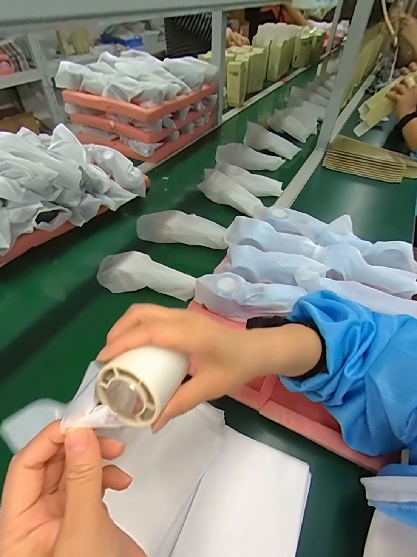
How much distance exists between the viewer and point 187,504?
1.011ft

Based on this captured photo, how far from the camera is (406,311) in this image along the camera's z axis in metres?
0.439

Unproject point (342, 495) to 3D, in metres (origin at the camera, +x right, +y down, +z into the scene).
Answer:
(0.163, 0.264, 0.349)

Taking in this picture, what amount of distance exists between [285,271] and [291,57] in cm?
171.4

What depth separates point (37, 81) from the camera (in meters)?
2.138

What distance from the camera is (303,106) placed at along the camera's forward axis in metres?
1.152

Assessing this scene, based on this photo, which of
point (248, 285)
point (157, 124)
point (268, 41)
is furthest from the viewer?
point (268, 41)

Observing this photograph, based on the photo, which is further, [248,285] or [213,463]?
[248,285]

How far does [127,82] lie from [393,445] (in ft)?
3.309

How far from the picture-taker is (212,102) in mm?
1037

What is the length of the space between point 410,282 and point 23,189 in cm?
73.4

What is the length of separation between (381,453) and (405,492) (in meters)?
0.113

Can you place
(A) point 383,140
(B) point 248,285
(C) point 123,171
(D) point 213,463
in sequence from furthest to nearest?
(A) point 383,140, (C) point 123,171, (B) point 248,285, (D) point 213,463

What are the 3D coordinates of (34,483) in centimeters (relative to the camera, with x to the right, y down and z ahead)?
(-10.0, 11.8, 16.5)

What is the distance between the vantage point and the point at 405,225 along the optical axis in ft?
3.524

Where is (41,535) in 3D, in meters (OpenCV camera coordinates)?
(-0.091, 0.139, 0.155)

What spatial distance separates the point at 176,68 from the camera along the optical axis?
3.006 feet

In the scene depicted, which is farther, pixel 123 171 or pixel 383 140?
pixel 383 140

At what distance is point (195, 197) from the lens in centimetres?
109.6

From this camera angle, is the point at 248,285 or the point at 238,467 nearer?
the point at 238,467

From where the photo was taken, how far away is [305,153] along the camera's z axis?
110.8 centimetres

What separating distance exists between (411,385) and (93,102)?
986mm

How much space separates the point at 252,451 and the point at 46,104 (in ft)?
9.299
